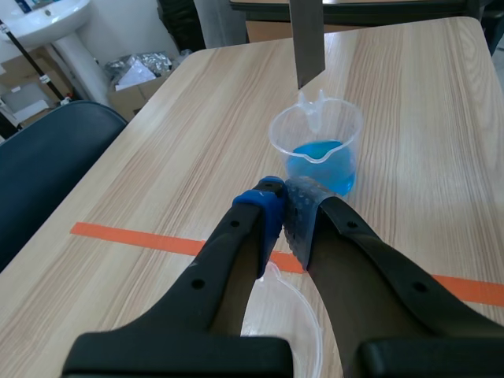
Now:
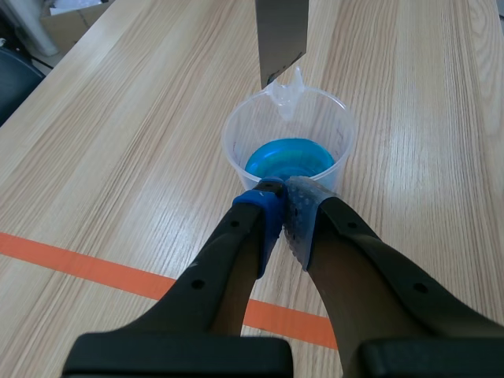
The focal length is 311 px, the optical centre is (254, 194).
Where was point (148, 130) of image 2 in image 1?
[209, 150]
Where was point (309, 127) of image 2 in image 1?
[336, 128]
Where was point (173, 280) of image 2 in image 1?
hidden
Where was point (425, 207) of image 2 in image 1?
[431, 182]
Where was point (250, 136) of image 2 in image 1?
[288, 138]
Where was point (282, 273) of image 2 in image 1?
hidden
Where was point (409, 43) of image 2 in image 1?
[412, 71]
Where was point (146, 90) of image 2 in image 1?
[205, 124]
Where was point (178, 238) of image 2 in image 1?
hidden
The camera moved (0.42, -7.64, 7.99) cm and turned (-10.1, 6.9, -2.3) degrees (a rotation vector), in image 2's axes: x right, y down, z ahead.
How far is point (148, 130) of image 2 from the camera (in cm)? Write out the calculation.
In image 1: (209, 150)
Lens distortion: small
With the camera's turn undone = (209, 150) rotated by (10.1, -6.9, 2.3) degrees = (170, 87)
Shift in y = 87 - 130 = -43 px
Pixels from centre = 87 - 194 = -107 px
Depth = (focal length * move down - pixels from centre * move ahead) / shift = (311 * (-7.64) - (-107) * 7.99) / (-43) = (-2376.04 - (-854.93)) / (-43) = -1521.11 / (-43) = 35.4 cm
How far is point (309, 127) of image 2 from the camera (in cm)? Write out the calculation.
In image 1: (336, 128)
Lens distortion: small
With the camera's turn undone = (336, 128) rotated by (10.1, -6.9, 2.3) degrees = (304, 73)
Shift in y = 73 - 127 = -54 px
Pixels from centre = 73 - 194 = -121 px
Depth = (focal length * move down - pixels from centre * move ahead) / shift = (311 * (-7.64) - (-121) * 7.99) / (-54) = (-2376.04 - (-966.79)) / (-54) = -1409.25 / (-54) = 26.1 cm
